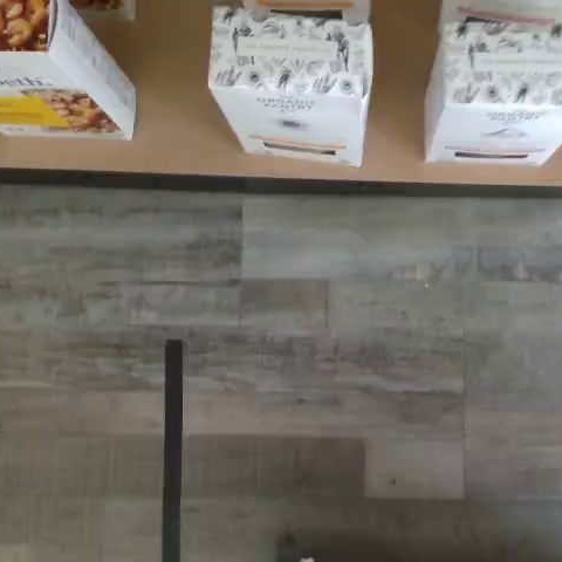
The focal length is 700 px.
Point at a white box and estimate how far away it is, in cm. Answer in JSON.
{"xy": [292, 82], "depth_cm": 54.1}
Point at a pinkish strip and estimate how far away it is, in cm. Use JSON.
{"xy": [515, 151], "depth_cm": 66.3}
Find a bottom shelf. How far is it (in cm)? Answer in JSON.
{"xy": [184, 135], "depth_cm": 72.3}
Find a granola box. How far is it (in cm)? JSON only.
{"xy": [50, 72], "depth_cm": 55.7}
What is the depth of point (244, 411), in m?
0.768
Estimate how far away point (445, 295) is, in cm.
77.9
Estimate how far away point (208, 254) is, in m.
0.785
